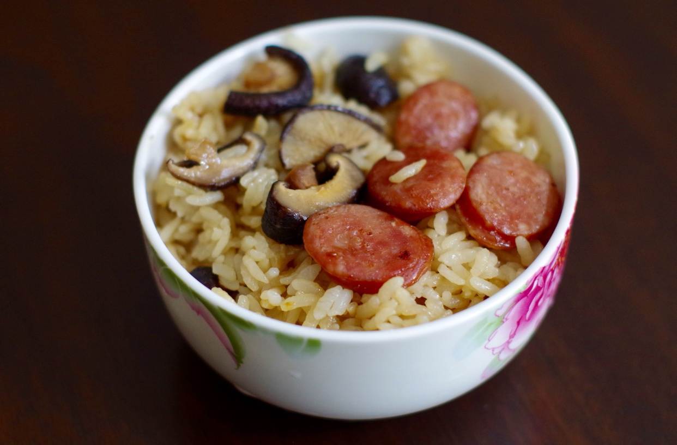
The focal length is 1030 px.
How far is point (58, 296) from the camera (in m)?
0.32
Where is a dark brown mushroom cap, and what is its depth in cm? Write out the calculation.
Location: (308, 199)
Endpoints: (263, 229), (358, 168)
Size in pixels = √((358 − 263)² + (229 − 168)²) = 113 px
Real size ≈ 2.9 cm
Depth = focal length × real size ÷ size in pixels = 1030 × 2.9 ÷ 113 = 26.4 cm
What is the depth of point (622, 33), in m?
0.41
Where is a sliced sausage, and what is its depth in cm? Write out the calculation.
Location: (366, 247)
Endpoints: (303, 232), (430, 260)
Size in pixels = √((430 − 303)² + (260 − 232)²) = 130 px
Real size ≈ 3.3 cm
Depth = focal length × real size ÷ size in pixels = 1030 × 3.3 ÷ 130 = 26.1 cm
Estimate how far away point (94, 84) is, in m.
0.39
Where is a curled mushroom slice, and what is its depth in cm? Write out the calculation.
Location: (324, 133)
Endpoints: (279, 143), (374, 122)
Size in pixels = √((374 − 279)² + (143 − 122)²) = 97 px
Real size ≈ 2.7 cm
Depth = focal length × real size ÷ size in pixels = 1030 × 2.7 ÷ 97 = 28.7 cm
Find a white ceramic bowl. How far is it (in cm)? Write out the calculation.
Location: (363, 355)
Endpoints: (245, 389), (533, 81)
Size in pixels = √((533 − 245)² + (389 − 81)²) = 422 px
Real size ≈ 10.5 cm
Depth = focal length × real size ÷ size in pixels = 1030 × 10.5 ÷ 422 = 25.6 cm
